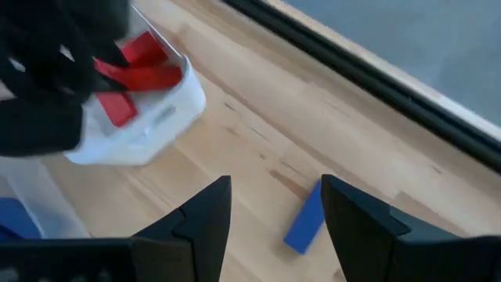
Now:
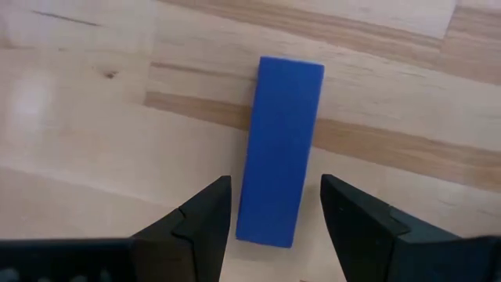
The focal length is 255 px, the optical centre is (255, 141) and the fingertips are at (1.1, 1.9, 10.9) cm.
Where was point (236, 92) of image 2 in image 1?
[307, 184]
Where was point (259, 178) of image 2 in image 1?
[303, 219]
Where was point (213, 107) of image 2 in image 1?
[295, 186]
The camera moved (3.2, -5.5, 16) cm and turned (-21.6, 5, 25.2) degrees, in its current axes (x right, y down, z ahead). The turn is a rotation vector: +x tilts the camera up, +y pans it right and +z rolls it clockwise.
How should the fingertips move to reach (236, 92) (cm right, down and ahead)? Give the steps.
Match in image 1: (307, 184)
Lens distortion: small
Without the rotation = (307, 184) rotated by (21.6, -5, -25.2) degrees = (278, 68)
Disparity in x = 278 - 236 = 42 px
Pixels from centre = 278 - 255 = 23 px
Depth = (focal length · move right - pixels from centre · move ahead) / disparity = (255 · 3.2 - 23 · 16) / 42 = (816 - 368) / 42 = 448 / 42 = 10.7 cm
Right of the camera = (x - centre x) · depth / focal length = (236 - 255) · 10.7 / 255 = -0.8 cm
Down from the camera = (y - centre y) · depth / focal length = (92 - 141) · 10.7 / 255 = -2.1 cm
From the fingertips = (right, down, depth) - fingertips = (-0.8, -2.1, 10.7) - (1.1, 1.9, 10.9) = (-1.9, -4.0, -0.2) cm
Between the fingers? no
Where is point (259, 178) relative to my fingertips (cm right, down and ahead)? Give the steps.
Match in image 1: (303, 219)
Lens distortion: small
Without the rotation = (303, 219) rotated by (21.6, -5, -25.2) degrees = (287, 101)
Disparity in y = 101 - 178 = -77 px
Pixels from centre = 101 - 141 = -40 px
Depth = (focal length · move down - pixels from centre · move ahead) / disparity = (255 · (-5.5) - (-40) · 16) / (-77) = (-1402.5 - (-640)) / (-77) = -762.5 / (-77) = 9.9 cm
Right of the camera = (x - centre x) · depth / focal length = (259 - 255) · 9.9 / 255 = 0.2 cm
Down from the camera = (y - centre y) · depth / focal length = (178 - 141) · 9.9 / 255 = 1.4 cm
From the fingertips = (right, down, depth) - fingertips = (0.2, 1.4, 9.9) - (1.1, 1.9, 10.9) = (-0.9, -0.5, -1.0) cm
Between the fingers? yes
